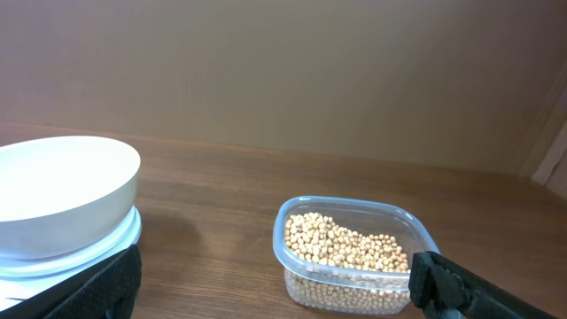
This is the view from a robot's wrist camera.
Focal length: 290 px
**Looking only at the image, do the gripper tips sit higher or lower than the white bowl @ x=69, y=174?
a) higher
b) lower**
b) lower

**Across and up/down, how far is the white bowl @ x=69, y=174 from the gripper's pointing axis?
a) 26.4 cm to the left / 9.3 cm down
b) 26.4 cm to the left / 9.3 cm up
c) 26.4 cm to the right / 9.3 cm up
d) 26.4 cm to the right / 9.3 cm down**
a) 26.4 cm to the left / 9.3 cm down

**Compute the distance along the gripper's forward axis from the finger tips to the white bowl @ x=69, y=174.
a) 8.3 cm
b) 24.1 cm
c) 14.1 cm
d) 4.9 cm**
b) 24.1 cm

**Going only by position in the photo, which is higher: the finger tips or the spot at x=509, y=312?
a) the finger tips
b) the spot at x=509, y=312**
a) the finger tips

